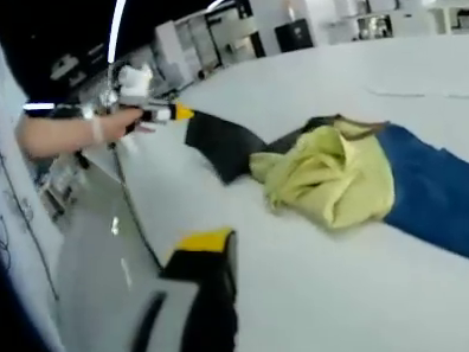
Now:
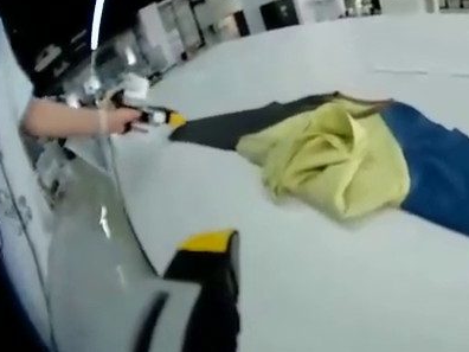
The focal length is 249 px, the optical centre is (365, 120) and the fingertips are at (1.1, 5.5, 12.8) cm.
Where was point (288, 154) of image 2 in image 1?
[286, 172]
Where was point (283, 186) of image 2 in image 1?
[281, 200]
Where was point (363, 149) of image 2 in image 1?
[354, 168]
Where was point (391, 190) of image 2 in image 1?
[376, 205]
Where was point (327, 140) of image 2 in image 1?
[321, 160]
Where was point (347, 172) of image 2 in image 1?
[338, 188]
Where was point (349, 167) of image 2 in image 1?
[341, 184]
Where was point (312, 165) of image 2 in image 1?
[307, 182]
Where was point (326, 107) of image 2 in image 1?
[322, 130]
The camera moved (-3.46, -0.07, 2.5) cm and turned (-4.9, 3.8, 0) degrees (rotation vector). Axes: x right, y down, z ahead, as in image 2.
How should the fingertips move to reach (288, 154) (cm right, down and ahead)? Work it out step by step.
Match in image 1: (286, 172)
Lens distortion: too large to triangulate
Estimated depth ≈ 30.1 cm
Right of the camera ≈ -9.7 cm
Down from the camera ≈ 4.3 cm
Offset = (right, down, depth) − fingertips = (-9.7, 4.3, 30.1) − (1.1, 5.5, 12.8) = (-10.8, -1.2, 17.3) cm
Between the fingers? no
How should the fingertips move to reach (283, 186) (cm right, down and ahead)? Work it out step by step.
Match in image 1: (281, 200)
Lens distortion: too large to triangulate
Estimated depth ≈ 29.7 cm
Right of the camera ≈ -10.4 cm
Down from the camera ≈ 8.3 cm
Offset = (right, down, depth) − fingertips = (-10.4, 8.3, 29.7) − (1.1, 5.5, 12.8) = (-11.5, 2.8, 16.9) cm
Between the fingers? no
